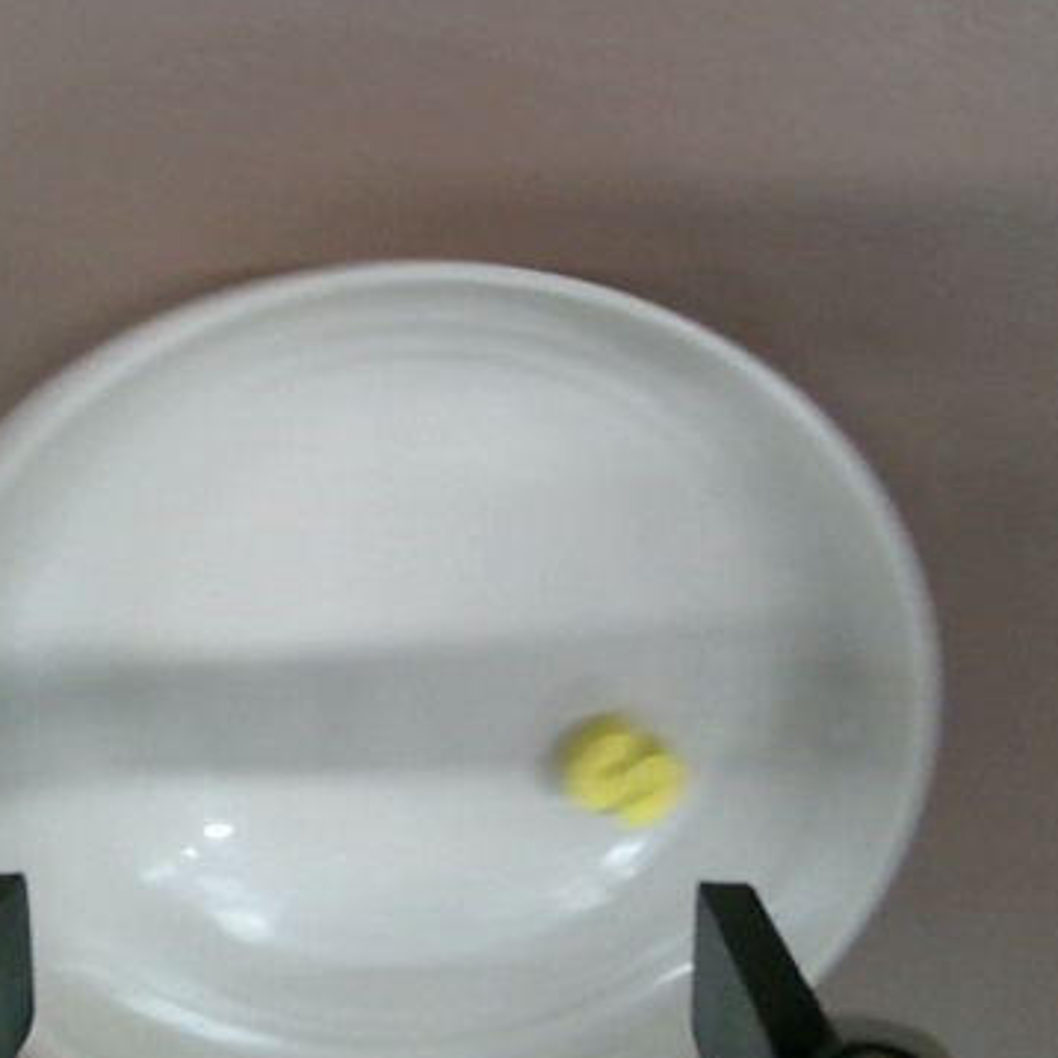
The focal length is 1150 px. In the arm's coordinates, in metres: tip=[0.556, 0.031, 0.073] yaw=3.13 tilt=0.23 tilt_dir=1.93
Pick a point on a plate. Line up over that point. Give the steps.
Plate: pixel (246, 642)
Going straight down, the gripper lands at: (360, 677)
Gap right in the picture ≈ -0.022 m
Gap up in the picture ≈ 0.010 m
Picture right, in the arm's axes = (cos(yaw), sin(yaw)) = (cos(3.13), sin(3.13)) = (-1.000, 0.012)
Picture up, in the arm's axes = (-sin(yaw), cos(yaw)) = (-0.012, -1.000)
Move = gap right × picture right + gap up × picture up = -0.022 × (-1.000, 0.012) + 0.010 × (-0.012, -1.000) = (0.022, -0.010) m
Goal = tip + move = (0.556, 0.031) + (0.022, -0.010) = (0.578, 0.021) m
Distance to move = √(0.022² + (-0.010)²) = 0.024 m
Lined up before the move (within 0.02 m)? 0.024 ≥ 0.02, so no
